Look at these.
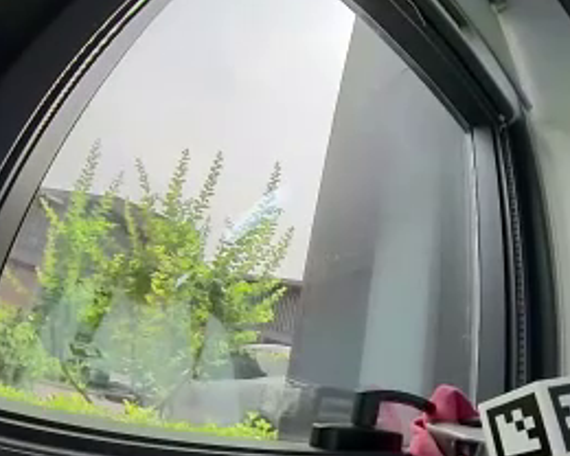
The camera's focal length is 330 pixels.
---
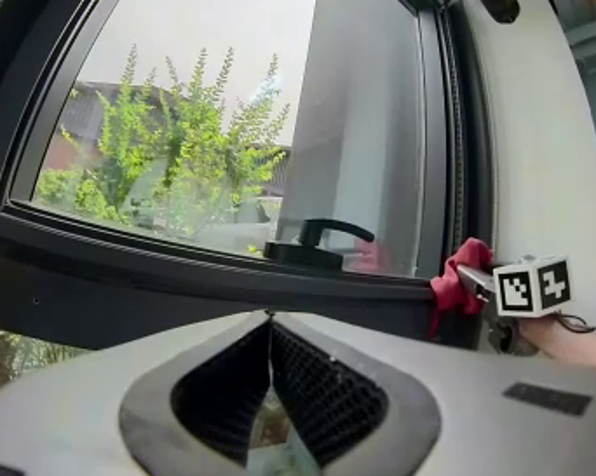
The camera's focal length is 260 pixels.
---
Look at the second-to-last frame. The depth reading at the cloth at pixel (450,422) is 29 centimetres.
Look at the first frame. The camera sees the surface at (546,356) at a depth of 43 centimetres.
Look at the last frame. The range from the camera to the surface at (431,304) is 46 centimetres.
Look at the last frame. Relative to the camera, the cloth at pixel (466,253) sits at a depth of 44 centimetres.
